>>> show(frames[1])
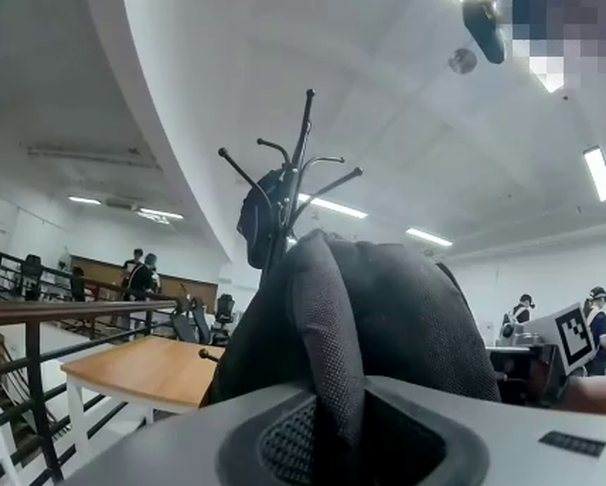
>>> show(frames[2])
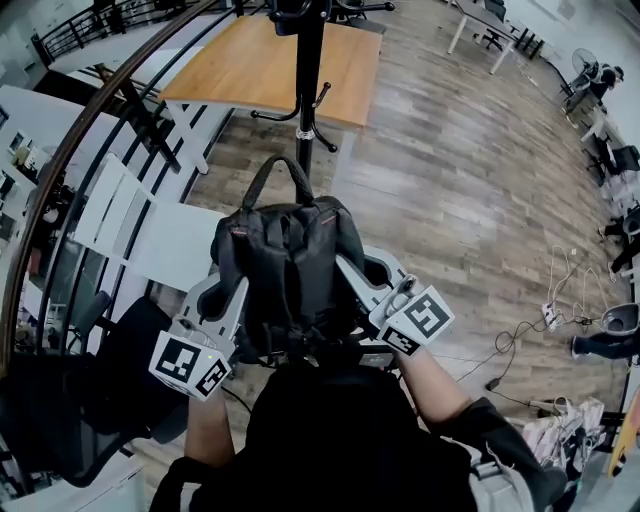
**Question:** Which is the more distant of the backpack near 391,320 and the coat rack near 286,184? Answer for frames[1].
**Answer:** the coat rack

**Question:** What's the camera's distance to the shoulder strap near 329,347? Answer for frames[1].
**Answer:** about 0.09 metres

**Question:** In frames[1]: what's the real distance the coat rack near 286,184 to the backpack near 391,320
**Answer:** about 0.47 metres

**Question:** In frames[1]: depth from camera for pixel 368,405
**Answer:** about 0.08 metres

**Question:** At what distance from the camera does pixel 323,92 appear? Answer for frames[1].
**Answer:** about 2.28 metres

